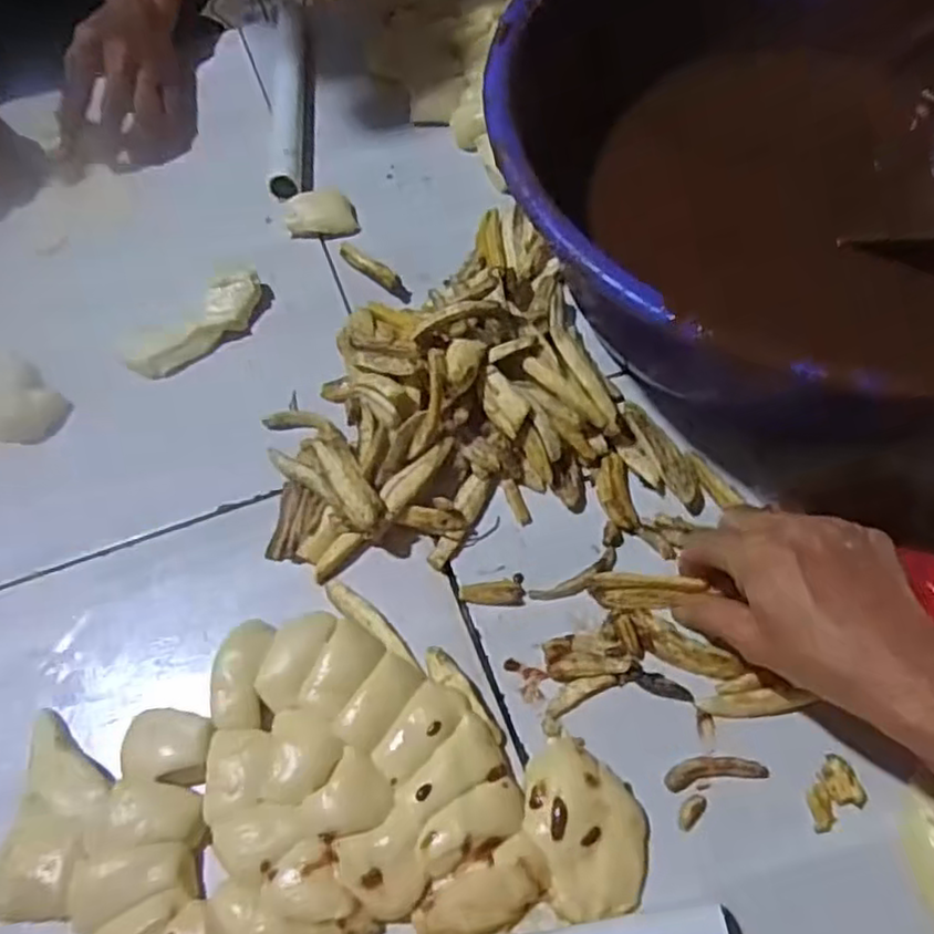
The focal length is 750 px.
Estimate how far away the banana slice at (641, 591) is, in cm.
42.9
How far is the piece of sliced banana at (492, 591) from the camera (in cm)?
43.8
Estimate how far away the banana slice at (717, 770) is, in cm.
39.0
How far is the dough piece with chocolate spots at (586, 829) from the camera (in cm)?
37.3
